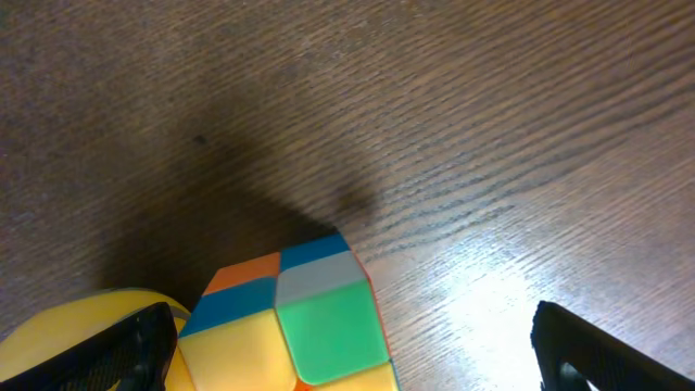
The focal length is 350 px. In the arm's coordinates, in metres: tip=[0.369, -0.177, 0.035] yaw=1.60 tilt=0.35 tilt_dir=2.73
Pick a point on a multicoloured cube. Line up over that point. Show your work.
Multicoloured cube: pixel (293, 319)
Spot straight below the gripper: (343, 323)
Error right in the image: about -0.014 m
Error up in the image: about 0.004 m
Image right, in the arm's axes = (cos(yaw), sin(yaw)) = (cos(1.60), sin(1.60)) = (-0.029, 1.000)
Image up, in the arm's axes = (-sin(yaw), cos(yaw)) = (-1.000, -0.029)
Move = error right * image right + error up * image up = -0.014 * (-0.029, 1.000) + 0.004 * (-1.000, -0.029) = (-0.004, -0.014) m
Target = tip + move = (0.369, -0.177) + (-0.004, -0.014) = (0.365, -0.191) m
Distance to move = sqrt((-0.004)^2 + (-0.014)^2) = 0.015 m
Lined up before moving (within 0.02 m)? 0.015 < 0.02, so yes
